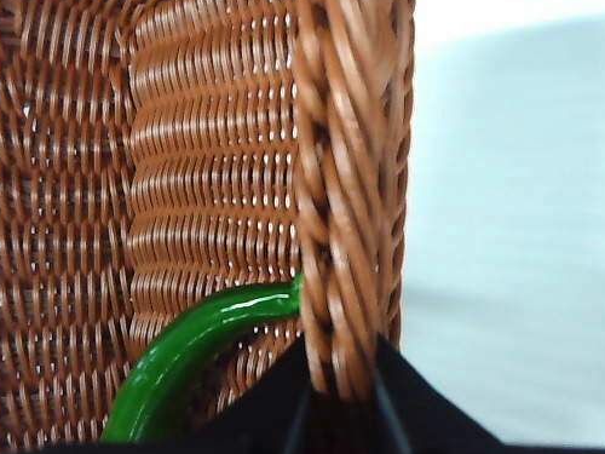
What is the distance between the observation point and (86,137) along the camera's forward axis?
24.5 centimetres

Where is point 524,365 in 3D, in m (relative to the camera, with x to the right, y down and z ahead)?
(0.120, 0.075, 0.288)

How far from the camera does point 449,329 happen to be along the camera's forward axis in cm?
32.1

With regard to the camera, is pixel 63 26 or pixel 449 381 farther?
pixel 449 381

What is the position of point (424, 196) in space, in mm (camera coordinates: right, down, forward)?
(82, -21, 364)

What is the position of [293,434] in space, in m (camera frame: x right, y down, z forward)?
(-0.001, 0.032, 0.085)

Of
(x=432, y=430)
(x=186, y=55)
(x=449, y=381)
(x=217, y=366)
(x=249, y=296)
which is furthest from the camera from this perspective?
(x=449, y=381)

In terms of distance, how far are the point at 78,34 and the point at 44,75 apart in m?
0.02

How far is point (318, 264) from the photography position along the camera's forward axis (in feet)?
0.34

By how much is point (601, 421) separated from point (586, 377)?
0.072 ft

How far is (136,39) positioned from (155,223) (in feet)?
0.27

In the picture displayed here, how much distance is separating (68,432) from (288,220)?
0.439 ft

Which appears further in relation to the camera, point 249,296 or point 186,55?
point 186,55

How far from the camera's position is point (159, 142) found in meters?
0.24

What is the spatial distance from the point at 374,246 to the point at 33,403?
18.5 centimetres

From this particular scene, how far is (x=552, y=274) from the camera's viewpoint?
0.972ft

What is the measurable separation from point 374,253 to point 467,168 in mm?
268

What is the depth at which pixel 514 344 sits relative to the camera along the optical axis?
0.29 meters

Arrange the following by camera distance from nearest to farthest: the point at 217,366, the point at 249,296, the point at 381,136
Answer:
1. the point at 381,136
2. the point at 249,296
3. the point at 217,366

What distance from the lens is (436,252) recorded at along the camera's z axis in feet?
1.13

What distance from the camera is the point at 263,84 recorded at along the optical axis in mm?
199

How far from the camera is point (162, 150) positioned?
0.771ft
